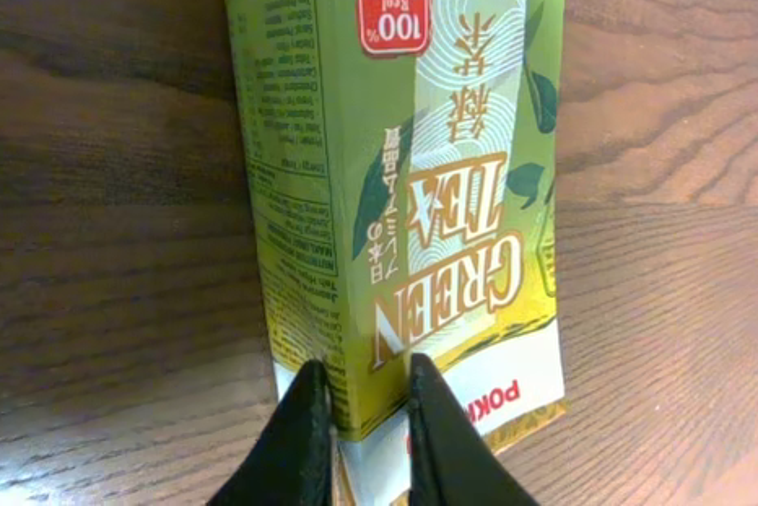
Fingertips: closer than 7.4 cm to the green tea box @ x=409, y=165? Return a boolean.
true

